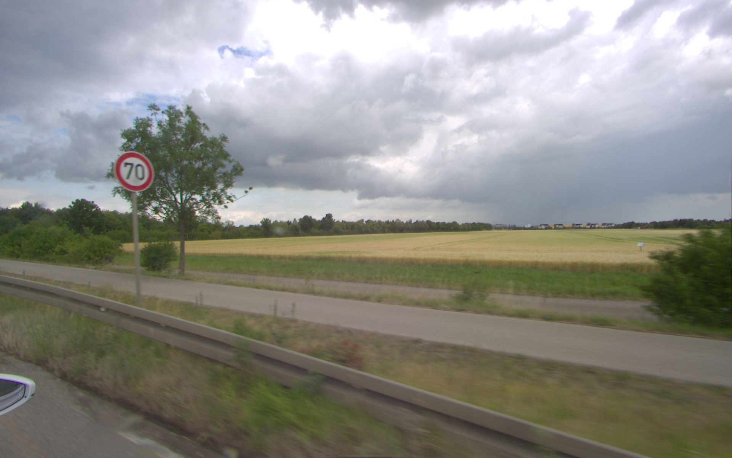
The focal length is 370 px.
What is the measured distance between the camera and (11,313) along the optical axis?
19.7 ft

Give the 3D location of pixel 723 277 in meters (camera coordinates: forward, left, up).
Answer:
(6.72, -6.42, -0.71)

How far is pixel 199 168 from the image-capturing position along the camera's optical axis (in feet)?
46.2

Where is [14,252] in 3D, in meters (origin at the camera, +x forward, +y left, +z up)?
(25.37, 23.84, -1.04)

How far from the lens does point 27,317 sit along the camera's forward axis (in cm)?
558

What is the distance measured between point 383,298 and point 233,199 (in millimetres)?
9466

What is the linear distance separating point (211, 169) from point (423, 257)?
13.4 m

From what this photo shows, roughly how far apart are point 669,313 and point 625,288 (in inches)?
283

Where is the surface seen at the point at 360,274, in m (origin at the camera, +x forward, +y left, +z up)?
(18.04, 0.28, -1.80)

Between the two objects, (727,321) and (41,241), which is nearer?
(727,321)

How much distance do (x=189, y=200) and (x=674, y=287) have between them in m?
16.7

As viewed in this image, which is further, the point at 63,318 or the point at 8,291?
the point at 8,291

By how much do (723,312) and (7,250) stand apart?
36.7 meters

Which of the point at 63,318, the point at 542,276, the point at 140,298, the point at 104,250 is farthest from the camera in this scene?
the point at 104,250

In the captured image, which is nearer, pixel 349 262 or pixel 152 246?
pixel 152 246

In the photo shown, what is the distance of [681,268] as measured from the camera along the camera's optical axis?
7254mm

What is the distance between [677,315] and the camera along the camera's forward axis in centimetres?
716

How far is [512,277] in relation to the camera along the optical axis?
651 inches

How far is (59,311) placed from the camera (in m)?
5.74

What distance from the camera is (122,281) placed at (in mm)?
12719

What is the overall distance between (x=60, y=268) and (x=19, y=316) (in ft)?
44.5

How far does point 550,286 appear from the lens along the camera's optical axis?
46.0 feet

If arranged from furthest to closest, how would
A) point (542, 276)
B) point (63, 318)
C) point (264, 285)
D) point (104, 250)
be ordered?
point (104, 250) > point (542, 276) > point (264, 285) > point (63, 318)
